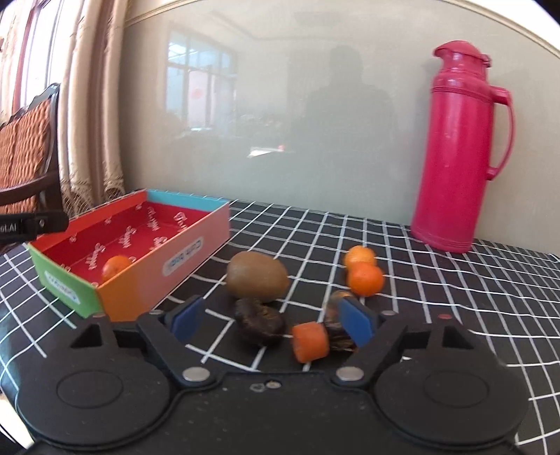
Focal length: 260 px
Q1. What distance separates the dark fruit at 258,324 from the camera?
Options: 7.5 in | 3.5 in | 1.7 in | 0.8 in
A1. 7.5 in

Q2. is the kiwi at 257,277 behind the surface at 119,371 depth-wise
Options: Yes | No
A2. Yes

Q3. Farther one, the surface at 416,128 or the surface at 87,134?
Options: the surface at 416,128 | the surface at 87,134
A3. the surface at 87,134

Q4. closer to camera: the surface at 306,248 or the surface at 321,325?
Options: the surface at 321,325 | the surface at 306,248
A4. the surface at 321,325

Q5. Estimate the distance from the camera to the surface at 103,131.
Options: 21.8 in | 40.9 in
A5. 21.8 in

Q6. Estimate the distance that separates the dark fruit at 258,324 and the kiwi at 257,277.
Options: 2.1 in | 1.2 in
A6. 2.1 in

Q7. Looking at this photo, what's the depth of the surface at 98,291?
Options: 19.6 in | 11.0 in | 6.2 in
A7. 6.2 in

